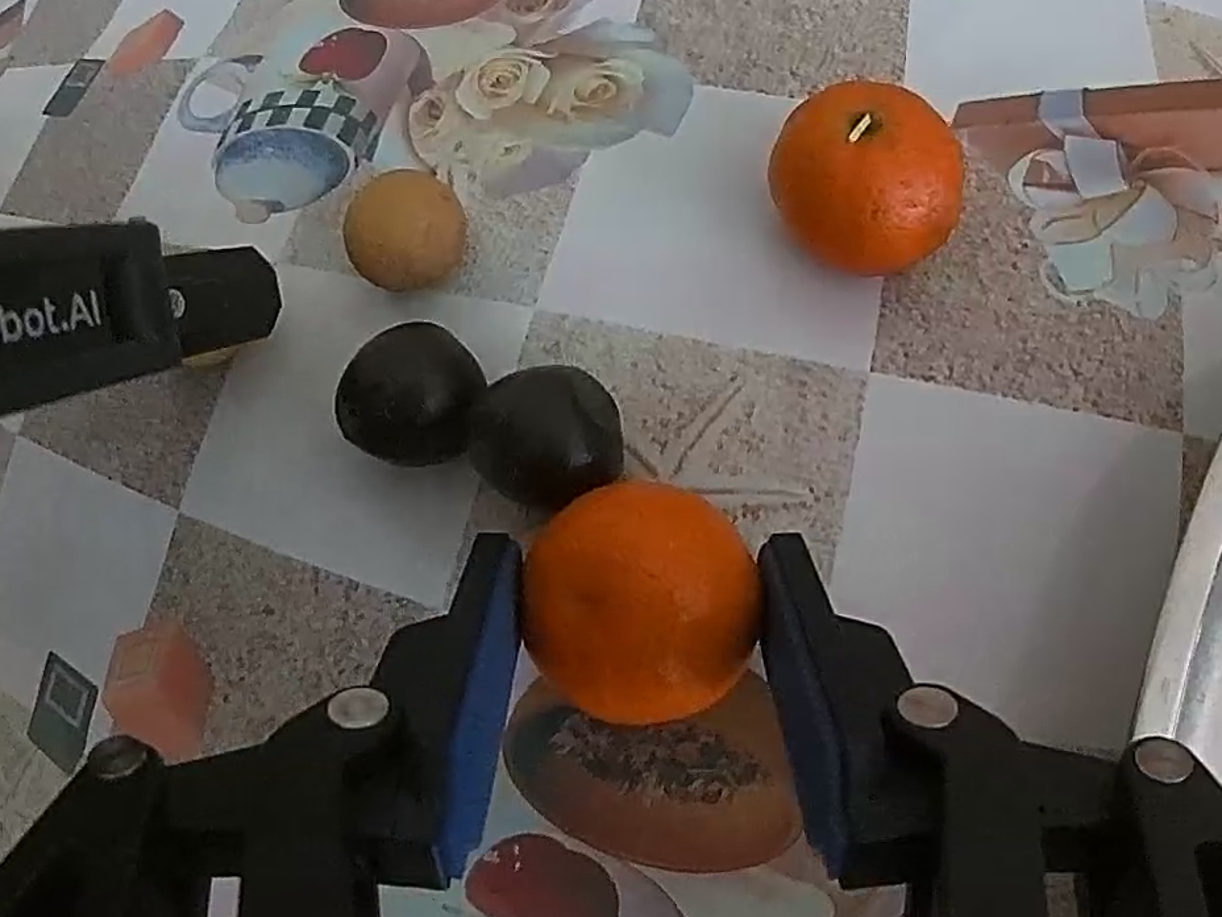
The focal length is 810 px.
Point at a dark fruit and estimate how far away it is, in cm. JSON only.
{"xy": [411, 386], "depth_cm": 13.5}
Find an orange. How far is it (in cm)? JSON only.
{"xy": [637, 583], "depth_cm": 10.5}
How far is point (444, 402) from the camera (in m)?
0.14
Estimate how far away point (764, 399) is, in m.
0.15
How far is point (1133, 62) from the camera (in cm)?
16.4
